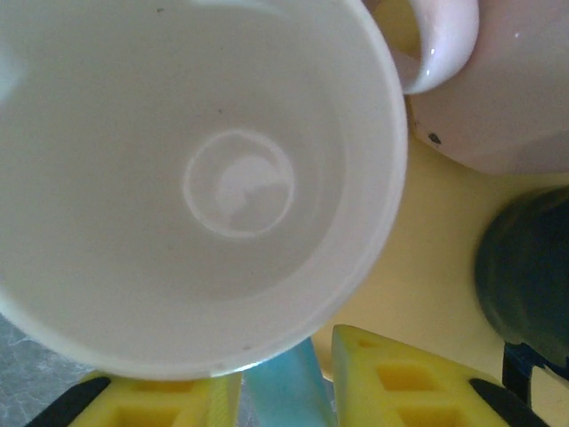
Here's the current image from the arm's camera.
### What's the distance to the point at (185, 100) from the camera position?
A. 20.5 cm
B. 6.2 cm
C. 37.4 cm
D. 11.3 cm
D

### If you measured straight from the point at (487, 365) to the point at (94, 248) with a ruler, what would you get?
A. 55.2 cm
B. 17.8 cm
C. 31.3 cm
B

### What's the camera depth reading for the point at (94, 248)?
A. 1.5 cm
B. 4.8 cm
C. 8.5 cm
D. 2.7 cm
C

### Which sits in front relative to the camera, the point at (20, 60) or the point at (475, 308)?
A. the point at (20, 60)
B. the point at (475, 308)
A

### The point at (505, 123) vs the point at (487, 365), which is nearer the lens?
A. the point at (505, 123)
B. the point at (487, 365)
A

